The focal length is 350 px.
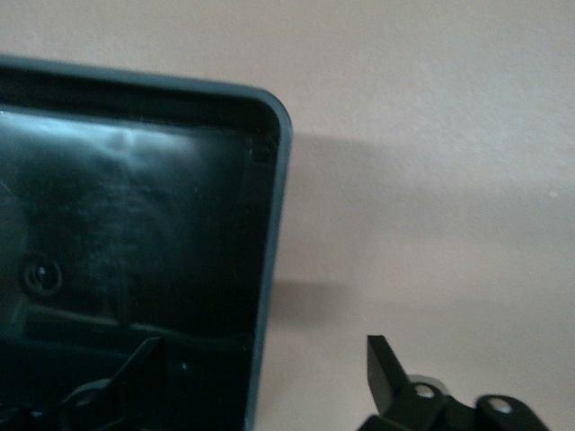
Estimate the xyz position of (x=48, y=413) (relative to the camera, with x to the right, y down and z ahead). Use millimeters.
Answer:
(-74, 60, 105)

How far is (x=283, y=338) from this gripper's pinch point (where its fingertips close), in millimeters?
70

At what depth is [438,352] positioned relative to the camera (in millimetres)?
228

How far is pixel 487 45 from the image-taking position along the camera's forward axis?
197mm

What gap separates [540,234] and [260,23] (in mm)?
213

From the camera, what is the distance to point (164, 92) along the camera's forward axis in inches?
4.37

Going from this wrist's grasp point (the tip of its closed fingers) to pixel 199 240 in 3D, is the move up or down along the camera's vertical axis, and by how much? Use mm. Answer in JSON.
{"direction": "up", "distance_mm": 45}

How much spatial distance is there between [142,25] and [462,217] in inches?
8.90

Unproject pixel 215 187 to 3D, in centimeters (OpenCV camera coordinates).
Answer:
(-4.5, -1.8, 20.8)

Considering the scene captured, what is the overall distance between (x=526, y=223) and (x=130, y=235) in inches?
9.64

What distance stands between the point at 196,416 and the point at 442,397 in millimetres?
182

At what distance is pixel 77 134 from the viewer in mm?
204

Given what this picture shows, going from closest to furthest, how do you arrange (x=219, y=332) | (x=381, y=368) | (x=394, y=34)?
1. (x=381, y=368)
2. (x=394, y=34)
3. (x=219, y=332)

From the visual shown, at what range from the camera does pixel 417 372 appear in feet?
0.76

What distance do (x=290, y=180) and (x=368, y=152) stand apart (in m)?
0.05

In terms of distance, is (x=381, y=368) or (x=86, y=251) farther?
(x=86, y=251)

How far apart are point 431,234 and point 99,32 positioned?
238mm

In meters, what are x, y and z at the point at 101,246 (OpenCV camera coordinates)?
(-0.117, 0.019, 0.216)

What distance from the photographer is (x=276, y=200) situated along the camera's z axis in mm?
124

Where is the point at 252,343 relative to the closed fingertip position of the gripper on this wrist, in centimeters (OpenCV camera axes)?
(-1.3, 2.1, 5.7)

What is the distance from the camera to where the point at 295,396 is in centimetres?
23.8

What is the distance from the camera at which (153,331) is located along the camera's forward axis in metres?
0.22

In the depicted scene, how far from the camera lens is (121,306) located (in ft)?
0.72

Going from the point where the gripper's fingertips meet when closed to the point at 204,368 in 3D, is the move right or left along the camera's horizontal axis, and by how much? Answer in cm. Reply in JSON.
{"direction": "left", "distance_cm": 4.4}

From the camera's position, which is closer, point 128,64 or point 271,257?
point 271,257

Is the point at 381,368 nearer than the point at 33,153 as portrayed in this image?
Yes

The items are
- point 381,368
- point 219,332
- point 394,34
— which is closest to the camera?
point 381,368
